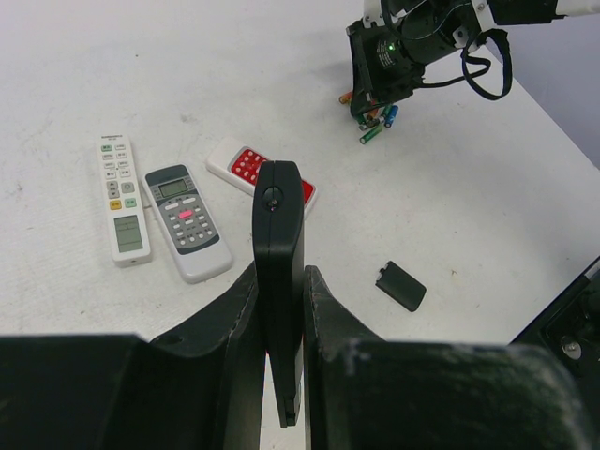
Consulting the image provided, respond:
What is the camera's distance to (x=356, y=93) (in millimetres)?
489

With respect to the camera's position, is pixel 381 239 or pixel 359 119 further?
pixel 359 119

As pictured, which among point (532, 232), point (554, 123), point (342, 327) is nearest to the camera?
point (342, 327)

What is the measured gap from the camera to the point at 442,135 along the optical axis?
576 mm

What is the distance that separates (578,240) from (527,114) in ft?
0.81

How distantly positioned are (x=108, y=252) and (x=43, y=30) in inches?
12.27

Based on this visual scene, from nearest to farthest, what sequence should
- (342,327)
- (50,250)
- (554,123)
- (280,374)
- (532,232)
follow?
1. (342,327)
2. (280,374)
3. (50,250)
4. (532,232)
5. (554,123)

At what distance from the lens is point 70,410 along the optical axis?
31 mm

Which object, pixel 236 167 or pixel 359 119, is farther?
pixel 359 119

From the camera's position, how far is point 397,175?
20.20 inches

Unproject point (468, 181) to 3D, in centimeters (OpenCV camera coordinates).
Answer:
(25.4, -7.1, 54.7)

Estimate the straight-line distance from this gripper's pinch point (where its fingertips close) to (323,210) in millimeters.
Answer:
311

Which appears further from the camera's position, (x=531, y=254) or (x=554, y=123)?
(x=554, y=123)

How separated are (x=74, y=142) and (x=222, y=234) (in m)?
0.20

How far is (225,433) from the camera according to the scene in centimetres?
7.1

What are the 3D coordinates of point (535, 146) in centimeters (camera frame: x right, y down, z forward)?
(41.1, -14.3, 63.1)

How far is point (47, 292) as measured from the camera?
33.5 centimetres

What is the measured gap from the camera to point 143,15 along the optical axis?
50.9cm

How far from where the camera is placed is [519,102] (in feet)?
2.21

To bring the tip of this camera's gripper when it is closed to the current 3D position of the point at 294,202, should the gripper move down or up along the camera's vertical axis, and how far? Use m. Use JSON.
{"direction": "up", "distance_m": 0.024}

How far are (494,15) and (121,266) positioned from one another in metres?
0.40

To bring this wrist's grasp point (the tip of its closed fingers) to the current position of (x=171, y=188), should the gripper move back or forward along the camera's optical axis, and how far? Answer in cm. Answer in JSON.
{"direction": "forward", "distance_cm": 24.4}

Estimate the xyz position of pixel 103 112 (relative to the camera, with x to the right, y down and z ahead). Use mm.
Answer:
(-228, -137, 428)

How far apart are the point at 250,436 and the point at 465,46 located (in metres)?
0.36

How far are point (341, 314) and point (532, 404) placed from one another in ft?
0.21

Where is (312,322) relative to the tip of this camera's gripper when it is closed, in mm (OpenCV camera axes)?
(8, 5, -62)

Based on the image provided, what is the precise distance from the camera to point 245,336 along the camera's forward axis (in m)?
0.08
